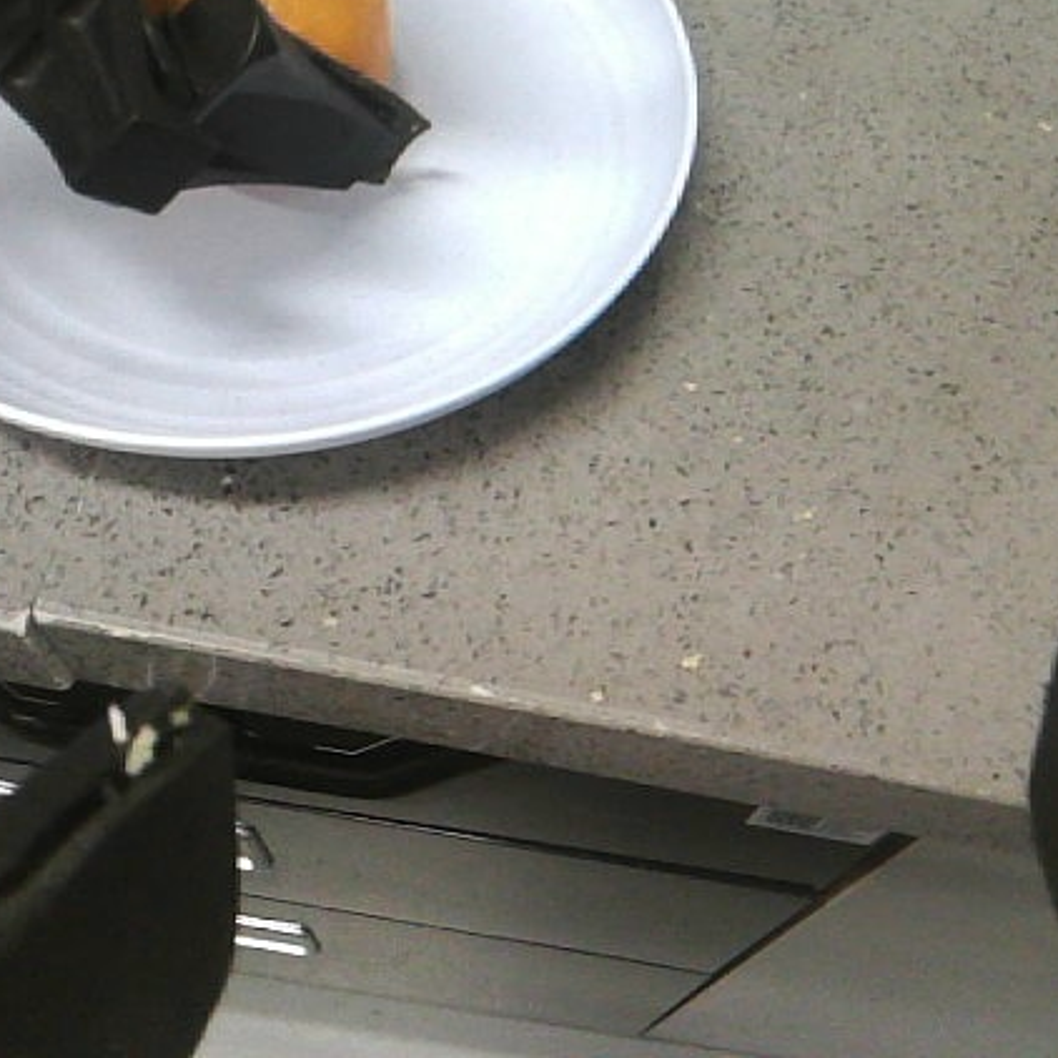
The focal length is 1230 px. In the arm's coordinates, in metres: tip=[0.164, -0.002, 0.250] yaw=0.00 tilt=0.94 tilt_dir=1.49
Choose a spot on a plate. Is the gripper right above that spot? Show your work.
Plate: pixel (249, 319)
Where the gripper would land: (561, 1009)
Gap right in the picture ≈ -0.079 m
Gap up in the picture ≈ 0.154 m
Picture right, in the arm's axes = (cos(yaw), sin(yaw)) = (cos(0.00), sin(0.00)) = (1.000, 0.000)
Picture up, in the arm's axes = (-sin(yaw), cos(yaw)) = (0.000, 1.000)
Move = gap right × picture right + gap up × picture up = -0.079 × (1.000, 0.000) + 0.154 × (0.000, 1.000) = (-0.079, 0.154) m
Goal = tip + move = (0.164, -0.002) + (-0.079, 0.154) = (0.085, 0.152) m
Length of the move = √((-0.079)² + 0.154²) = 0.173 m
Lined up (within 0.02 m)? 0.173 ≥ 0.02, so no
